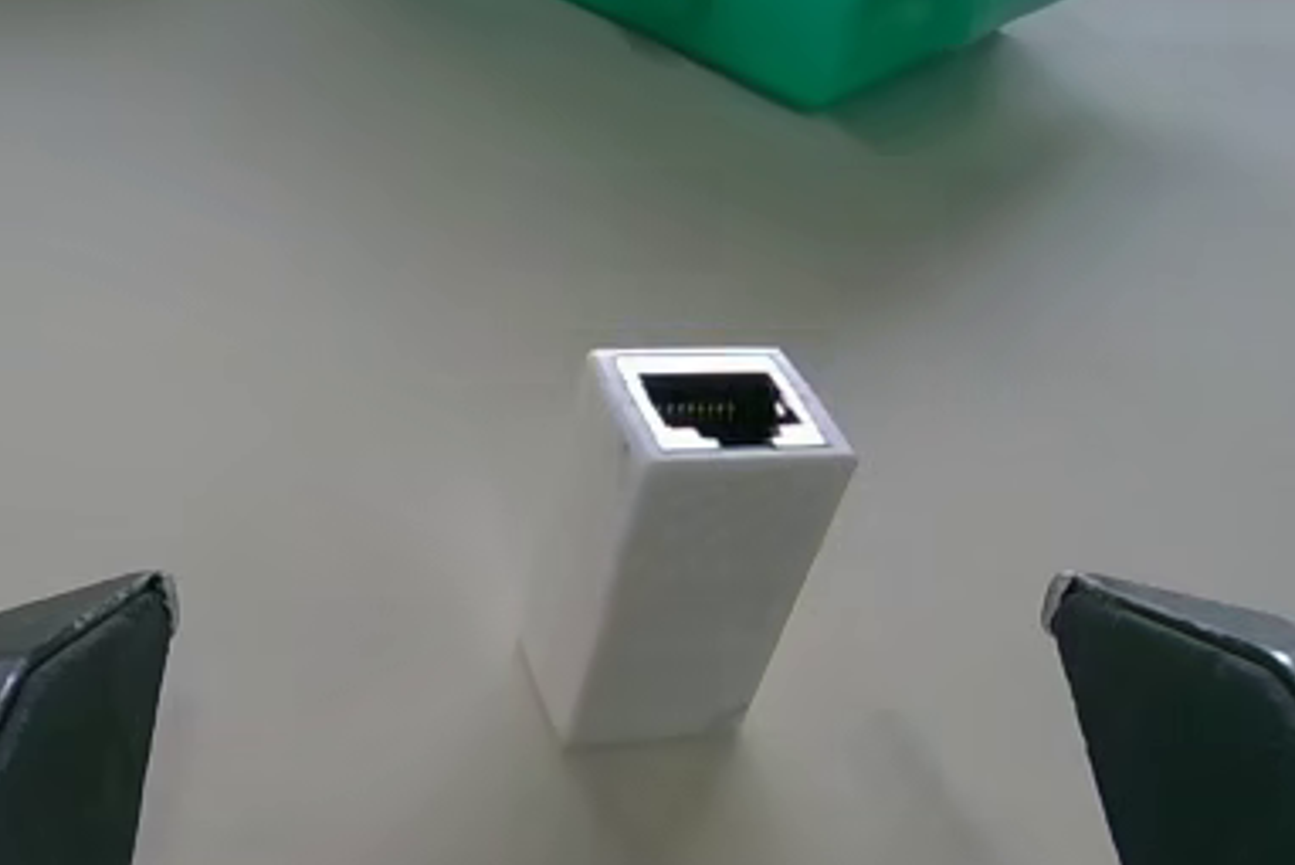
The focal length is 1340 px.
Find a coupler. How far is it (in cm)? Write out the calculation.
Position in the image: (686, 541)
Endpoints: (613, 744), (743, 347)
Size in pixels = √((743 − 613)² + (744 − 347)²) = 418 px
Real size ≈ 3.9 cm
Depth = focal length × real size ÷ size in pixels = 1340 × 3.9 ÷ 418 = 12.5 cm
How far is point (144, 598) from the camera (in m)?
0.103
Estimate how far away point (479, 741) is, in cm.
12.8
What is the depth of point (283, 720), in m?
0.125
